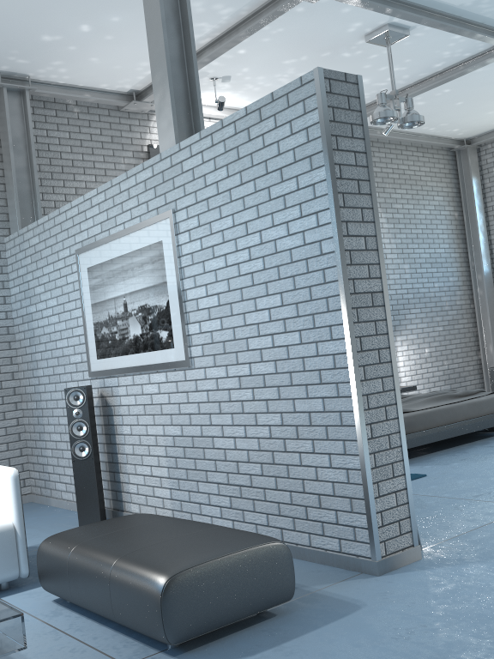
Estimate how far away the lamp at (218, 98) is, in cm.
786.9
